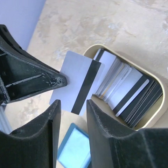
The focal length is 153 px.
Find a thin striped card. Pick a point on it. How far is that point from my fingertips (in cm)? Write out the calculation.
Where the fingertips would meet: pixel (73, 102), depth ≈ 15.0 cm
Thin striped card: pixel (78, 84), depth ≈ 20.7 cm
Forward = object depth - fingertip depth = 20.7 - 15.0 = 5.7 cm
Right of the fingertips ≈ 0.6 cm
Down from the fingertips ≈ -1.8 cm
Total distance = √(forward² + right² + down²) = √(5.7² + 0.6² + (-1.8)²) = 6.0 cm
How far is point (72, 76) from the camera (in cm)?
20.6
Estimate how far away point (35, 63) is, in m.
0.19
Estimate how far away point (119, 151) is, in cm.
5.1
